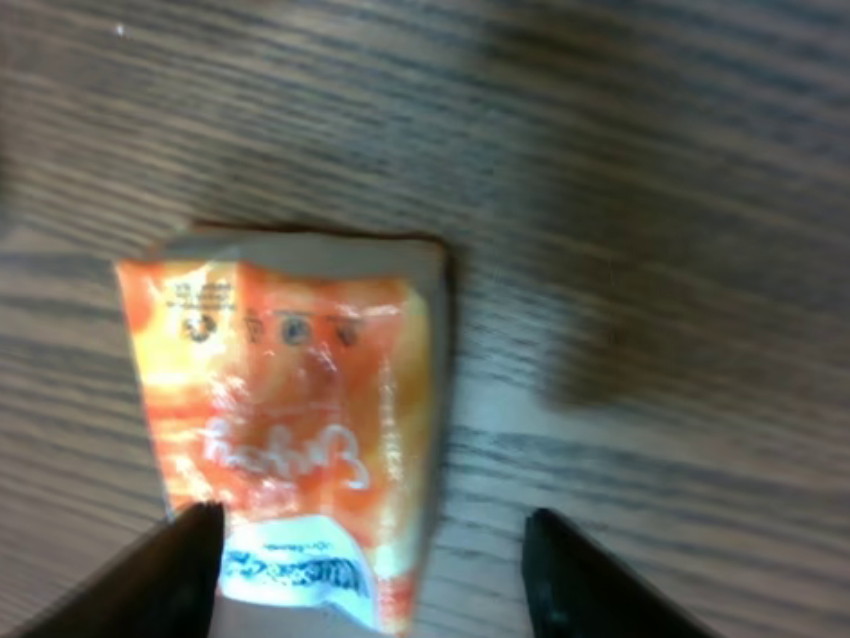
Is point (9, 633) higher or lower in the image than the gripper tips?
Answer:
lower
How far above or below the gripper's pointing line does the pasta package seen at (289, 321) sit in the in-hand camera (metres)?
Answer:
up: 0.034
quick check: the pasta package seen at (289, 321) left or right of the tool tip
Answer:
left
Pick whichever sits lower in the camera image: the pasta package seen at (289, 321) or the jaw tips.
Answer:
the jaw tips
